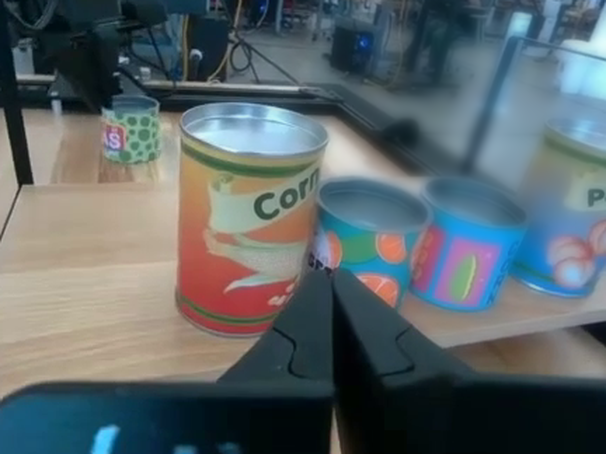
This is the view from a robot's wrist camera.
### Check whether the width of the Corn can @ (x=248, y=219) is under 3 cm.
No

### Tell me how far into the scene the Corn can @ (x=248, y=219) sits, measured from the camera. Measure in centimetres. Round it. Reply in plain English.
The camera is separated from the Corn can @ (x=248, y=219) by 20 cm.

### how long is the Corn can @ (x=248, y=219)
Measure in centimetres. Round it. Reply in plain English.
The overall length of the Corn can @ (x=248, y=219) works out to 12 cm.

